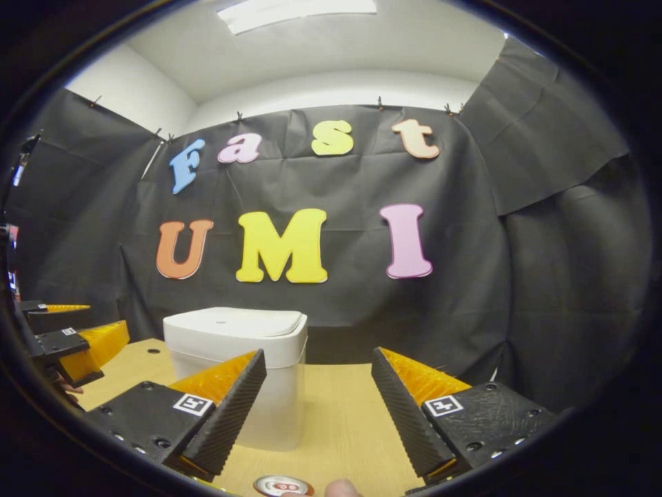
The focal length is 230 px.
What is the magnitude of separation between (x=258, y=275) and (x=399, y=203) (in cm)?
62.4

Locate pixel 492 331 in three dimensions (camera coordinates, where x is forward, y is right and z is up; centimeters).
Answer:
(63.8, 65.0, -36.4)

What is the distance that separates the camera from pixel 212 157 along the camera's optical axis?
96.5 centimetres

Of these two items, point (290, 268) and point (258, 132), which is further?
point (258, 132)

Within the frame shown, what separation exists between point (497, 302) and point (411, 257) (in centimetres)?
43.0

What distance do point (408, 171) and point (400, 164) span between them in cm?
4.8

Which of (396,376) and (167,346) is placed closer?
(396,376)

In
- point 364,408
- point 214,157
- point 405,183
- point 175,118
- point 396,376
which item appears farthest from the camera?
point 175,118

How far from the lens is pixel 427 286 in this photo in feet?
2.378

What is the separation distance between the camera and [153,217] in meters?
0.887

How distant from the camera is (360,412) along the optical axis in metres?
0.387

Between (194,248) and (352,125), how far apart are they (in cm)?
98.6

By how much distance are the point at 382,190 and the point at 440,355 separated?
769 millimetres

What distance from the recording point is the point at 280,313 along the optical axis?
39.1 centimetres

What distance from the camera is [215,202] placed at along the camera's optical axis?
2.928ft

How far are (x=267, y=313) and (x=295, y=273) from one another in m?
0.401

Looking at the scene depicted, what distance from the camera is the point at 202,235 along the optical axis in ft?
2.783

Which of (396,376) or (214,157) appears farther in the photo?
(214,157)

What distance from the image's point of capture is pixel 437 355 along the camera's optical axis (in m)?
0.678

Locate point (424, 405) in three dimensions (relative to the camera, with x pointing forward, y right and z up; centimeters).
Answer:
(6.4, 4.1, -7.5)

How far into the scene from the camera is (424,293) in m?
0.722

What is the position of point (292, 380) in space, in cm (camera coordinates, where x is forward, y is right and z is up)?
(23.9, -4.9, -19.8)

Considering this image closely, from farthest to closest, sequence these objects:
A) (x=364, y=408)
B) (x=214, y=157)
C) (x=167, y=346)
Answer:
(x=214, y=157), (x=364, y=408), (x=167, y=346)
